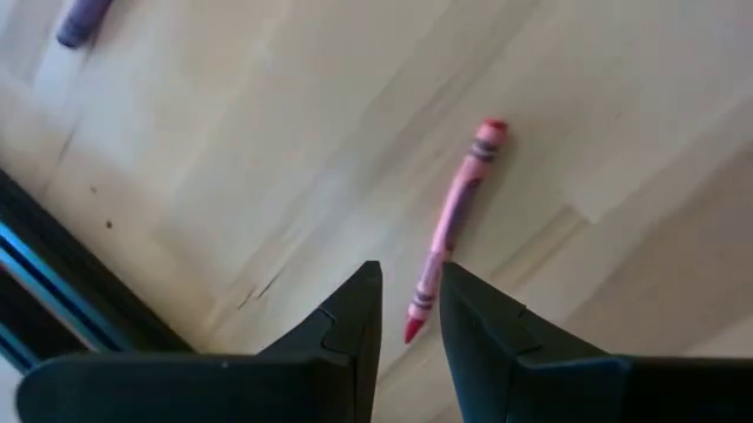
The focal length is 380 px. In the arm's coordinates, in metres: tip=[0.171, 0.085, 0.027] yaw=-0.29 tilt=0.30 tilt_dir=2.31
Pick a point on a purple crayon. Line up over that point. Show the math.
Purple crayon: pixel (82, 25)
Where the gripper would land: (432, 244)
Error right in the picture ≈ -0.150 m
Error up in the picture ≈ 0.090 m
Picture right, in the arm's axes = (cos(yaw), sin(yaw)) = (cos(-0.29), sin(-0.29)) = (0.958, -0.286)
Picture up, in the arm's axes = (-sin(yaw), cos(yaw)) = (0.286, 0.958)
Move = error right · picture right + error up · picture up = -0.150 · (0.958, -0.286) + 0.090 · (0.286, 0.958) = (-0.118, 0.129) m
Goal = tip + move = (0.171, 0.085) + (-0.118, 0.129) = (0.053, 0.214) m
Distance to move = √((-0.118)² + 0.129²) = 0.175 m
Already lined up (within 0.02 m)? 0.175 ≥ 0.02, so no
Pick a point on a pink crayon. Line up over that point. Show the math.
Pink crayon: pixel (492, 131)
Where the gripper would land: (432, 244)
Error right in the picture ≈ 0.021 m
Error up in the picture ≈ 0.043 m
Picture right, in the arm's axes = (cos(yaw), sin(yaw)) = (cos(-0.29), sin(-0.29)) = (0.958, -0.286)
Picture up, in the arm's axes = (-sin(yaw), cos(yaw)) = (0.286, 0.958)
Move = error right · picture right + error up · picture up = 0.021 · (0.958, -0.286) + 0.043 · (0.286, 0.958) = (0.032, 0.035) m
Goal = tip + move = (0.171, 0.085) + (0.032, 0.035) = (0.203, 0.120) m
Distance to move = √(0.032² + 0.035²) = 0.047 m
Already lined up (within 0.02 m)? 0.047 ≥ 0.02, so no
